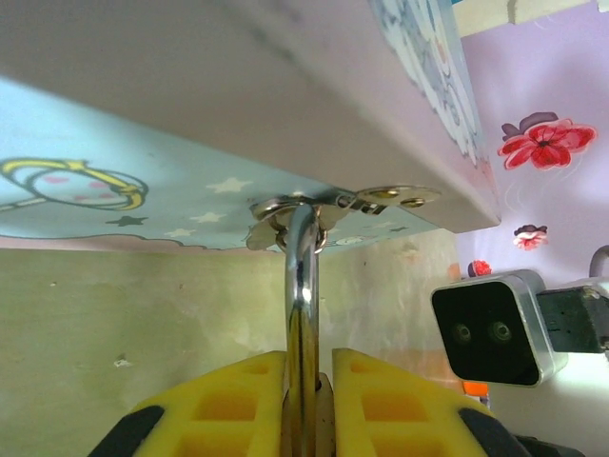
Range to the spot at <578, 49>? Roughly 53.5cm.
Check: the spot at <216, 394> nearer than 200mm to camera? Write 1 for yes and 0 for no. 1
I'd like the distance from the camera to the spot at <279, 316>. Roughly 15.1cm from the viewpoint.
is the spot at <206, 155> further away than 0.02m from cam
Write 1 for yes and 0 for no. 1
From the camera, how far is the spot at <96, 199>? Close to 6.0cm.
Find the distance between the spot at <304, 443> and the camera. I'd estimate 6.4cm.
